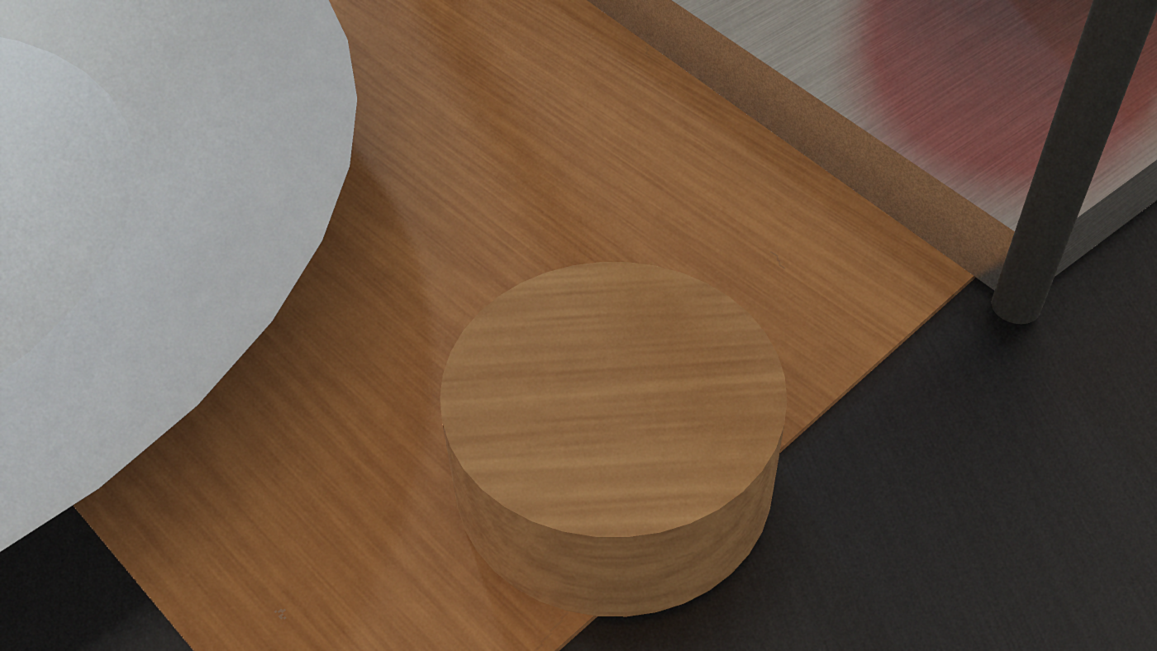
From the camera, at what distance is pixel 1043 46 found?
240 mm

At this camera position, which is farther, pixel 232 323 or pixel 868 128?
pixel 868 128

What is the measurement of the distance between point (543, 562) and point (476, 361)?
0.101 feet

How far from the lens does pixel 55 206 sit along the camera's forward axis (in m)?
0.233

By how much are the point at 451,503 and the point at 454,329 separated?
0.115 feet

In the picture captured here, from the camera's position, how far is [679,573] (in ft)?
0.573

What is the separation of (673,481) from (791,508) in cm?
3.2

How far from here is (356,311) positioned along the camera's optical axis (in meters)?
0.220

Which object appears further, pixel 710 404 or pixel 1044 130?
pixel 1044 130

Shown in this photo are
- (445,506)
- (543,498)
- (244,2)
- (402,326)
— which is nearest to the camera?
(543,498)

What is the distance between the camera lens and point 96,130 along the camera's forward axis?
0.809ft

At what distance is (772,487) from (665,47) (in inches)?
4.44

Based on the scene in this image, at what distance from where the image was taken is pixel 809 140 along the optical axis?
24.0 centimetres

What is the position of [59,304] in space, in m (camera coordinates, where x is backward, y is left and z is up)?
(-0.217, 0.089, 0.004)

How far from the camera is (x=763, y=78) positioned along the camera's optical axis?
0.241 metres

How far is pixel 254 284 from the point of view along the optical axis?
0.199 meters

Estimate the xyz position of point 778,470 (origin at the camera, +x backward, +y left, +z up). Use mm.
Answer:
(-198, -31, -23)
